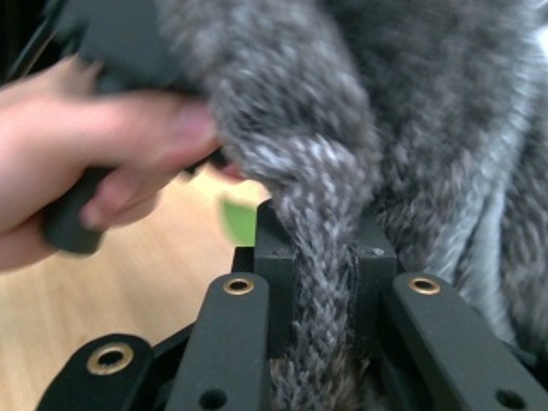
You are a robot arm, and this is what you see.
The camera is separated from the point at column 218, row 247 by 28.1 cm.
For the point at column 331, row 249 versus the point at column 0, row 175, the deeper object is the point at column 0, row 175.
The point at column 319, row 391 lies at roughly 7.8 cm from the camera.
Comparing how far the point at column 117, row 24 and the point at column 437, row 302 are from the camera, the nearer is the point at column 437, row 302.
